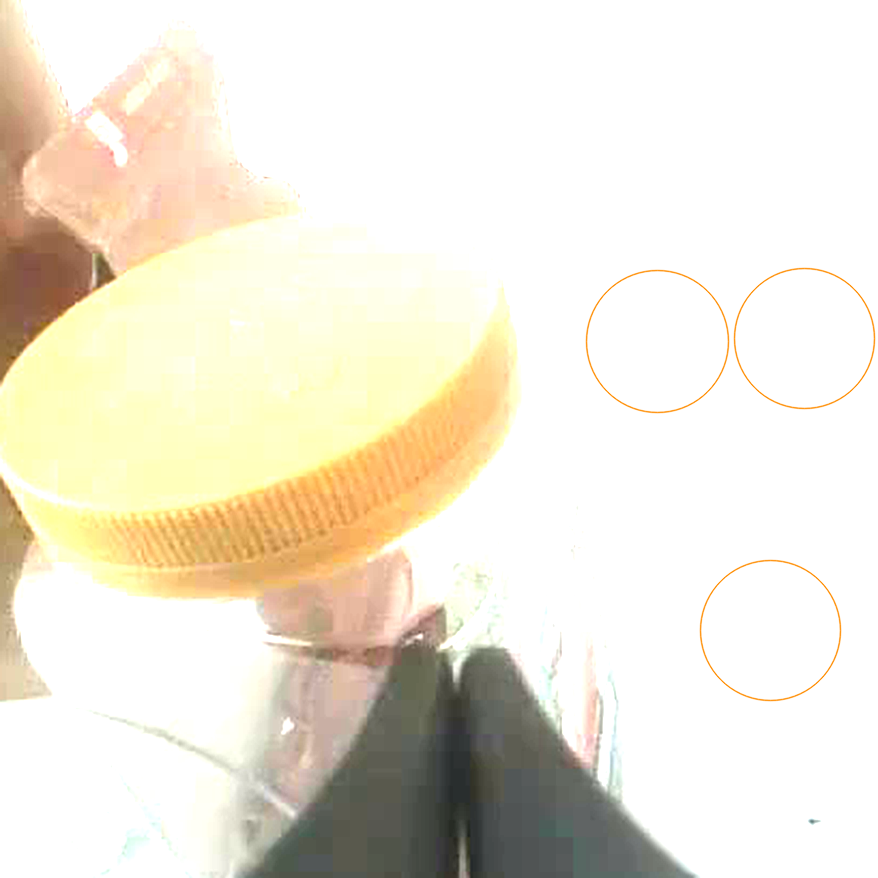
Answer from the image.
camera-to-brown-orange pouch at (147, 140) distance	269 mm.
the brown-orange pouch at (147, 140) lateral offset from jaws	Left by 70 mm.
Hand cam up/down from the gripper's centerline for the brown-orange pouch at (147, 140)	Up.
